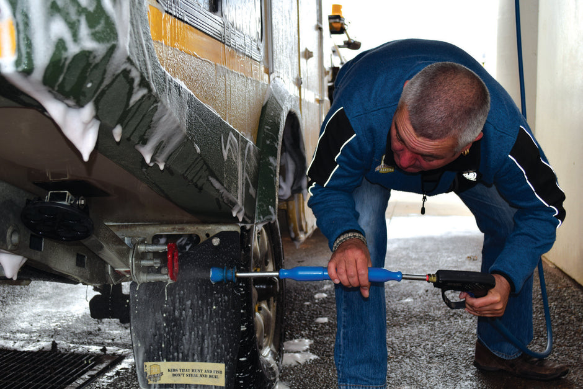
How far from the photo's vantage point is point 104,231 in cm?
144

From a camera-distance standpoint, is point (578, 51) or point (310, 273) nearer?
point (310, 273)

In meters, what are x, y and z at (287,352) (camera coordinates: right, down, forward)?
(-0.02, 0.81, 2.59)

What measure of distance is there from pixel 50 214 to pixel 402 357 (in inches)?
72.8

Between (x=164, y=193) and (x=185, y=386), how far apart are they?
831 mm

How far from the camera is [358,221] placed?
1954mm

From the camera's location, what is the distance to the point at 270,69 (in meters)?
2.14

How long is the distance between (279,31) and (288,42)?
0.22 m

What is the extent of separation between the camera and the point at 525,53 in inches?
189

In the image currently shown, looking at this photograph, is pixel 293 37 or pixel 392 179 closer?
pixel 392 179

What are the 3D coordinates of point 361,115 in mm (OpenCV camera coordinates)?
(235, -268, 1702)

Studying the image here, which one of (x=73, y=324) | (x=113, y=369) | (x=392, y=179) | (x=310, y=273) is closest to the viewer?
(x=310, y=273)

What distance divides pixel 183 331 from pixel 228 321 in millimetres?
172

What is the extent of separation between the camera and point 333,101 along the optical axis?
6.30ft

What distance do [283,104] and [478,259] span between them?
2.85 metres

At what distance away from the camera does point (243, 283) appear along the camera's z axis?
1.74 meters

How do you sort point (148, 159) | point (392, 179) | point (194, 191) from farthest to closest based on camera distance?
1. point (392, 179)
2. point (194, 191)
3. point (148, 159)

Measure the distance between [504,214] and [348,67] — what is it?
887 mm

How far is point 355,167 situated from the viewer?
71.5 inches

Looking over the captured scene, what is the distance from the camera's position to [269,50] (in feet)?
7.02

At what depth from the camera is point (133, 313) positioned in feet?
5.80

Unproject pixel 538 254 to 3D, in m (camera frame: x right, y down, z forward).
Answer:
(0.87, 0.21, 1.78)

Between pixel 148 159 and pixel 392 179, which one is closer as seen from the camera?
pixel 148 159
